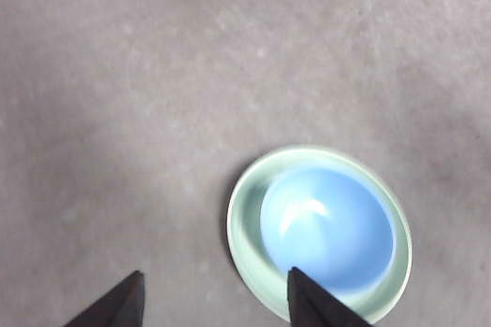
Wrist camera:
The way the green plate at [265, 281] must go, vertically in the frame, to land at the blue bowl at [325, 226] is up.
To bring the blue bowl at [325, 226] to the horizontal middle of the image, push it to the left.
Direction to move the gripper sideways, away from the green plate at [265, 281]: left.
